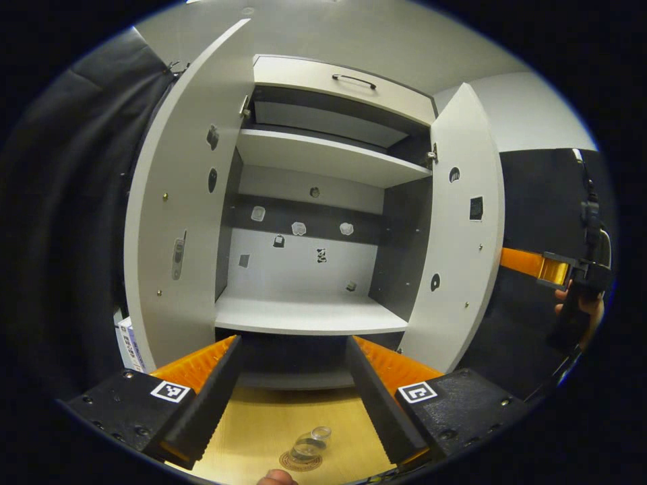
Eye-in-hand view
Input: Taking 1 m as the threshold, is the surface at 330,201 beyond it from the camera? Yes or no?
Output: No
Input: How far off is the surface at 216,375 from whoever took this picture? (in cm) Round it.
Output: Approximately 8 cm
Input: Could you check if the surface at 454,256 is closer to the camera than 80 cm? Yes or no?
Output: Yes
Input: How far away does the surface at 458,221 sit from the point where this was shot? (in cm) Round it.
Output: Approximately 37 cm
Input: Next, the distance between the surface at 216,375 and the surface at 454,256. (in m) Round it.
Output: Approximately 0.43 m
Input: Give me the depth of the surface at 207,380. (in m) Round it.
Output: Approximately 0.07 m
